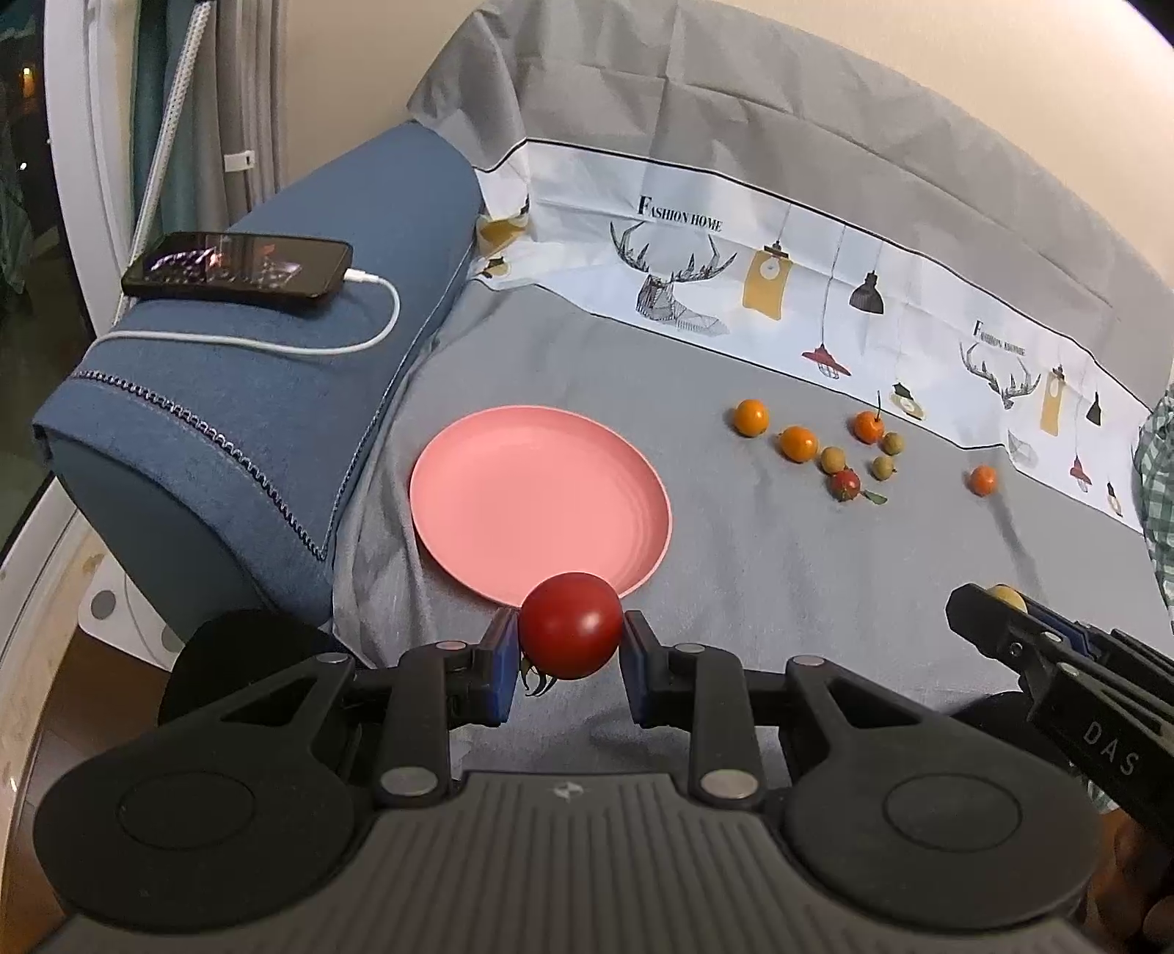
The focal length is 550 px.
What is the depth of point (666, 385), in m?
0.586
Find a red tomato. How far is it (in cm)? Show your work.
Pixel: (571, 624)
Edges: (547, 580), (585, 678)
Span in the image = √((585 − 547)² + (678 − 580)²) = 105 px
Actual span ≈ 2.9 cm
Depth = focal length × actual span / span in the image = 550 × 2.9 / 105 = 15.2 cm
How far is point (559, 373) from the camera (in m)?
0.558
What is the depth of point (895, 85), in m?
0.544
